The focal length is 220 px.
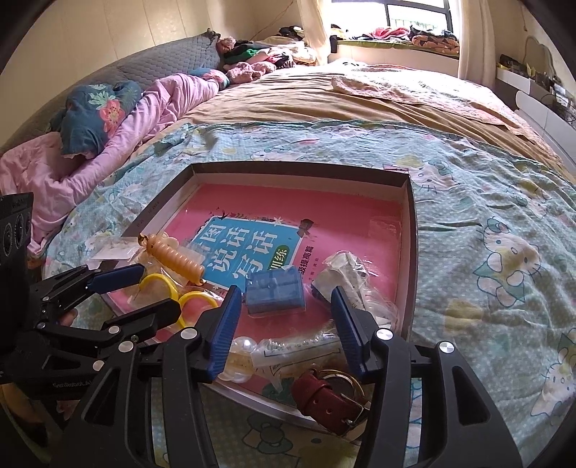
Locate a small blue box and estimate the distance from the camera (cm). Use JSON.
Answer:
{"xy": [275, 292], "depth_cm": 15.5}

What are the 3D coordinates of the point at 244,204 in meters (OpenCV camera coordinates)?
(-0.052, -0.040, 0.269)

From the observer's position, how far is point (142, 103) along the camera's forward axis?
637mm

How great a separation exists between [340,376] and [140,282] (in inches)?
7.03

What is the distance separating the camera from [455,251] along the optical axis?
0.16m

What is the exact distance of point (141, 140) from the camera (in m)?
0.70

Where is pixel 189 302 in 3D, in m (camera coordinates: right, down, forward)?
(-0.080, 0.054, 0.165)

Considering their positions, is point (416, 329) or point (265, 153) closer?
point (416, 329)

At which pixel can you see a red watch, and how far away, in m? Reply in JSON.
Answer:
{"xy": [328, 396], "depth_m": 0.069}

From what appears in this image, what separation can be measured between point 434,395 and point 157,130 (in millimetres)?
1063

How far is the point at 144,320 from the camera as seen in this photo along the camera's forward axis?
0.10m

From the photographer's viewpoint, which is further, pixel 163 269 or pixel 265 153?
pixel 265 153

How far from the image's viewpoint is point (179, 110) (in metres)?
0.83

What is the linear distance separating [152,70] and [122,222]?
1591 millimetres

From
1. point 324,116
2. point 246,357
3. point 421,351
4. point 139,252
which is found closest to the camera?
point 421,351

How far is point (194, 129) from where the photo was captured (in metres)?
0.61

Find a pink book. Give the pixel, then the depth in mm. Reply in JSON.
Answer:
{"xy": [252, 223], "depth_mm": 240}

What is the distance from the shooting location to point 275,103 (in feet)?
1.97

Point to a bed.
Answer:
(486, 216)

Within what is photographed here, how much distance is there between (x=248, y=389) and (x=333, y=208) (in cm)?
19.1

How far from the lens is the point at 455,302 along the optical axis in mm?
135
